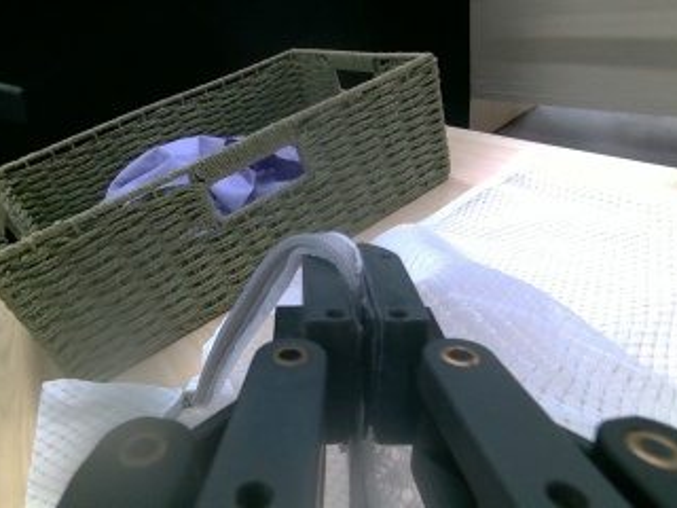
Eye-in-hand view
For this image, is the camera closer to the spot at (362,87) or not, when compared with the zipper hem located at (335,244)? Answer yes or no.
Answer: no
Which is farther from the spot the photo was taken from, the spot at (405,155) or the spot at (485,100)?
Answer: spot at (485,100)
Which one is more distant from the lens: the spot at (646,297) or the spot at (92,96)?
Answer: spot at (92,96)
How far back from the spot at (30,172) is the spot at (493,47) along the optical axis in inches?
Answer: 35.9
In three-dimensional space, how far apart are the spot at (30,172) and the zipper hem located at (335,244) in inches?
Answer: 19.4
What is the true 3D distance from the spot at (92,96) to the spot at (362,87) in inches?
Answer: 27.3
